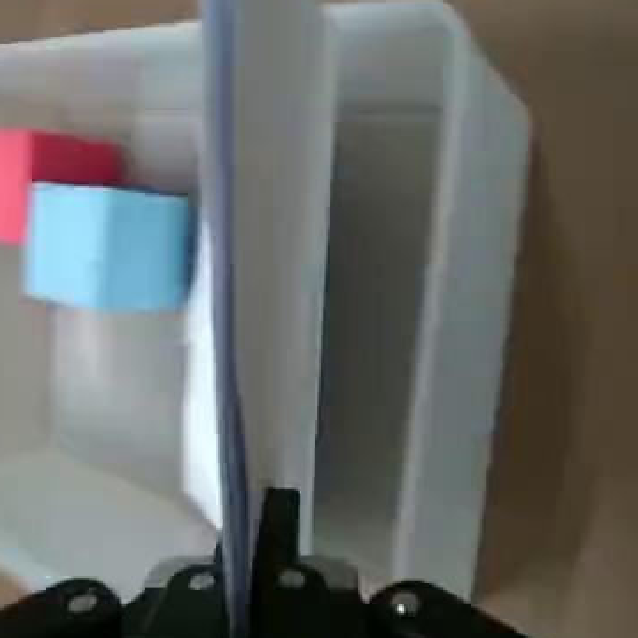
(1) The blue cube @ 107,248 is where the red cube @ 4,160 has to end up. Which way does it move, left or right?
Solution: right
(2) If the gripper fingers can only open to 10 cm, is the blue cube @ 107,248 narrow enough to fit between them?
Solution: yes
